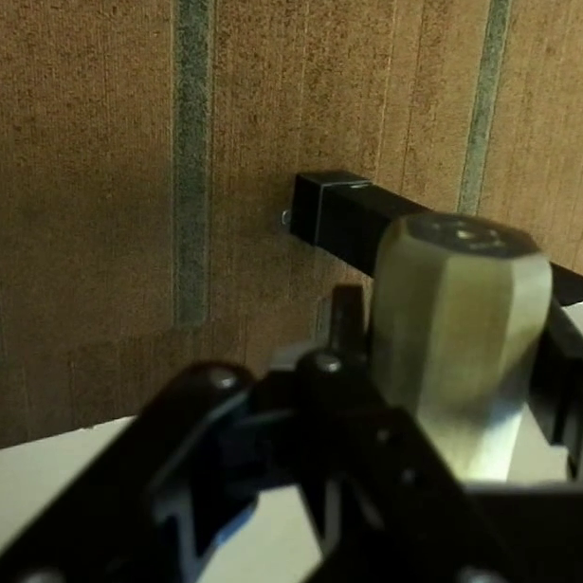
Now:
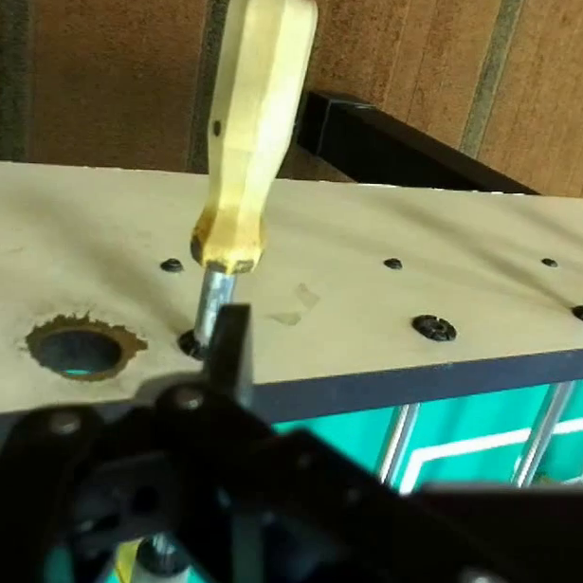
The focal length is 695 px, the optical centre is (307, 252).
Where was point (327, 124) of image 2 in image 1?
[322, 211]
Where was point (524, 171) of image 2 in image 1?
[527, 210]
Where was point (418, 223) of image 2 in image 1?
hidden
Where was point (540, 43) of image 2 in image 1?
[527, 78]
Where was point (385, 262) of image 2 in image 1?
hidden
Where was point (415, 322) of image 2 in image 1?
out of view
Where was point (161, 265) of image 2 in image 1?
out of view
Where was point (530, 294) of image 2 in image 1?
out of view
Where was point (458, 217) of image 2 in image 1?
hidden
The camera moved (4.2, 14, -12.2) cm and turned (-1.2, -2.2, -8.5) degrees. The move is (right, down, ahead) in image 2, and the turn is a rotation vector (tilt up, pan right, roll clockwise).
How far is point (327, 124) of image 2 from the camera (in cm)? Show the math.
Match in image 1: (322, 211)
Lens distortion: small
Without the rotation = (322, 211) rotated by (1.2, 2.2, 8.5) degrees = (356, 201)
Parallax in y = 201 - 124 = 77 px
Pixels from centre = 201 - 252 = -51 px
Depth = (focal length * move down - pixels from centre * move ahead) / parallax = (695 * 14 - (-51) * (-12.2)) / 77 = (9730 - 622.2) / 77 = 9107.8 / 77 = 118.3 cm
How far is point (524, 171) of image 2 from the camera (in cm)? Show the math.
Match in image 1: (527, 210)
Lens distortion: small
Without the rotation = (527, 210) rotated by (1.2, 2.2, 8.5) degrees = (562, 230)
Parallax in y = 230 - 171 = 59 px
Pixels from centre = 230 - 252 = -22 px
Depth = (focal length * move down - pixels from centre * move ahead) / parallax = (695 * 14 - (-22) * (-12.2)) / 59 = (9730 - 268.4) / 59 = 9461.6 / 59 = 160.4 cm
